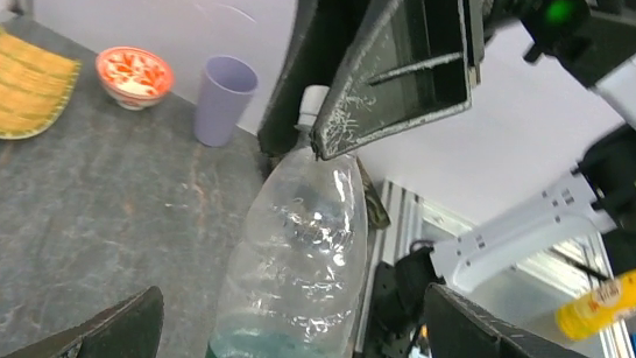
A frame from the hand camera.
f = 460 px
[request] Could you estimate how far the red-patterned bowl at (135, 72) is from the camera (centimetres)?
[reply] approx. 74.9 centimetres
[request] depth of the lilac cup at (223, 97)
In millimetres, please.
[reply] approx. 675 millimetres
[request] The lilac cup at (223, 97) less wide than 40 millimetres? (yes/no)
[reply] no
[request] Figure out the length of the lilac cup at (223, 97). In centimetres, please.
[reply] approx. 14.4 centimetres
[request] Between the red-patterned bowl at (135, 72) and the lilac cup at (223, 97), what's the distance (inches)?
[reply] approx. 7.3 inches
